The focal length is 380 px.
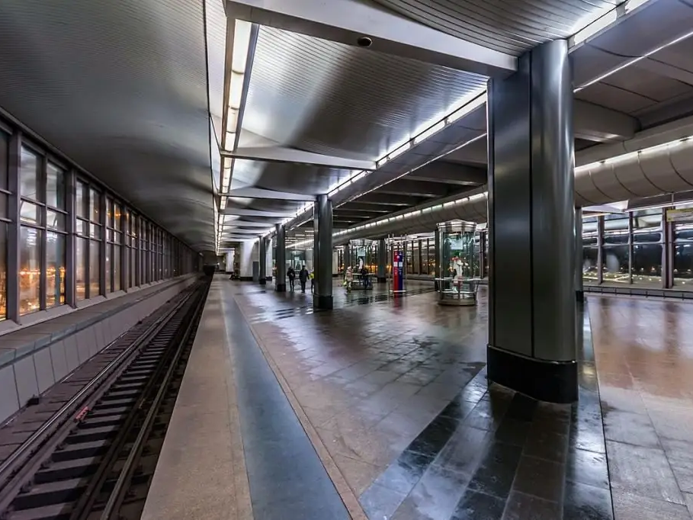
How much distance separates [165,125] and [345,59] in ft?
10.9

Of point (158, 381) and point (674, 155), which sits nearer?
point (158, 381)

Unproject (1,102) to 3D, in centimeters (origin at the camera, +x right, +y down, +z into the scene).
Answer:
(-475, -217, 541)

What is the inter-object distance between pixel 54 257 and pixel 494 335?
30.5ft

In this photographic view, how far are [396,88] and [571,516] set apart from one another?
545cm

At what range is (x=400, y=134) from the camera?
7.59 metres

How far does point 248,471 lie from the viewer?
2.86m

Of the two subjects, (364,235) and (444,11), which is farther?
(364,235)

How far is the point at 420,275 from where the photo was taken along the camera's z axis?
34.4m

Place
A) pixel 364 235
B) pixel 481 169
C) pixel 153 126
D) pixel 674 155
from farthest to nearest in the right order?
1. pixel 364 235
2. pixel 481 169
3. pixel 674 155
4. pixel 153 126

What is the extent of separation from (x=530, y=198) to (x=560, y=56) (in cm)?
157

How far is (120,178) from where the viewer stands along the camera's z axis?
10.6 metres

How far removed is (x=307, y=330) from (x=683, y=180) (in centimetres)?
919

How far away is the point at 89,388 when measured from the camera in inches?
238

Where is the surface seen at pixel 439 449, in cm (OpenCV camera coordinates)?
(78, 158, 310)

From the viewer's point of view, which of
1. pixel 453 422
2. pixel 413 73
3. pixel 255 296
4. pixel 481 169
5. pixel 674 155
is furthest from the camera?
pixel 255 296

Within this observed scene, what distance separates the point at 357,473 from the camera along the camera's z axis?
9.14ft

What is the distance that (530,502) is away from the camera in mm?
2365

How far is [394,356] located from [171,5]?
5.40m

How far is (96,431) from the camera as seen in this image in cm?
451

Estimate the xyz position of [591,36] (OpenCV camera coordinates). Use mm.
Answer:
(2540, -2311, 3775)

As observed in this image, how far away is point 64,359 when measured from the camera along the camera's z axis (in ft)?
21.9
